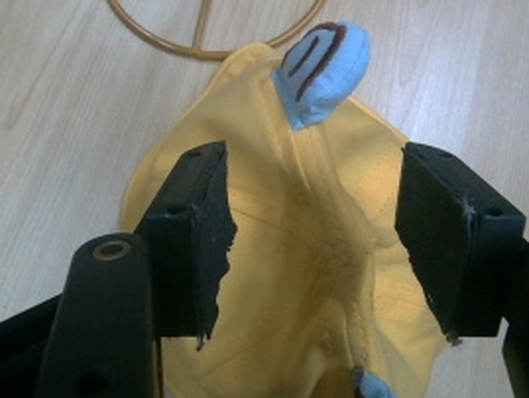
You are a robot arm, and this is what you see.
Question: i wonder if the blue ear at [317, 77] is wider than 2.5 cm
A: No B: Yes
Answer: B

Question: Report the depth value at the blue ear at [317, 77].
A: 8.2 cm B: 13.4 cm
Answer: B

